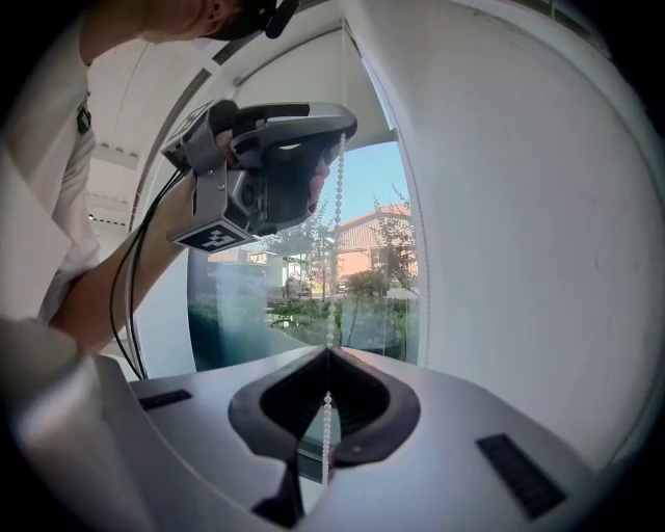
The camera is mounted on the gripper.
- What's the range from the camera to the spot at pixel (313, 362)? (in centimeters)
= 8.2
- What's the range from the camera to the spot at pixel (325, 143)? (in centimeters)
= 12.9
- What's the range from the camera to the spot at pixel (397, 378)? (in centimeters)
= 6.3
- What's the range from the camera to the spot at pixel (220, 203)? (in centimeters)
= 9.3
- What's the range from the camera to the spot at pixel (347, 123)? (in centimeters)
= 11.5
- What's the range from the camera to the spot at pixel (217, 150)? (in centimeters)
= 9.1
